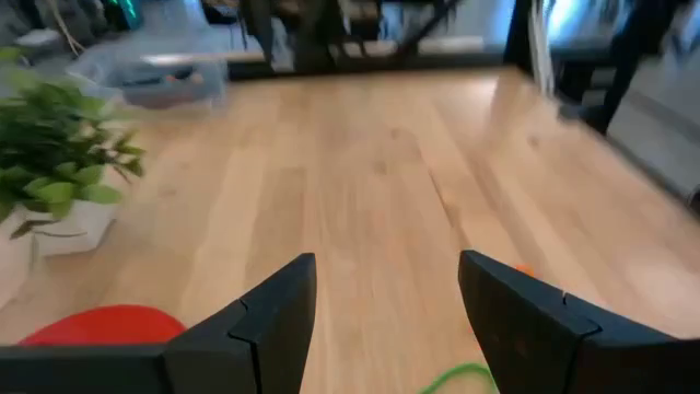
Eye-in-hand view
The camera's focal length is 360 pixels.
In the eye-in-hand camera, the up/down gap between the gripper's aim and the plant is 0.2 inches up.
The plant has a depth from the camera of 10.5 inches.
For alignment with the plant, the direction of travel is left.
